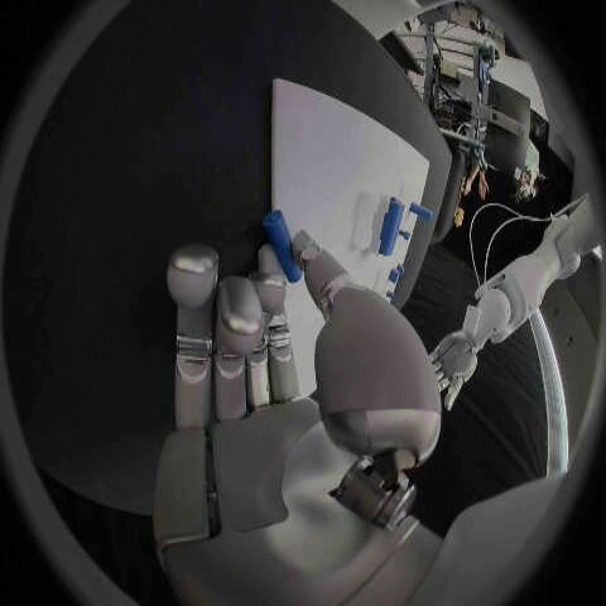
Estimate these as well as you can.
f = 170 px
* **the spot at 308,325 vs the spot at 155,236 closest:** the spot at 155,236
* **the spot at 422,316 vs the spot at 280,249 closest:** the spot at 280,249
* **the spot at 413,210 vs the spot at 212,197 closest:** the spot at 212,197
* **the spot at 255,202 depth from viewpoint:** 4 inches
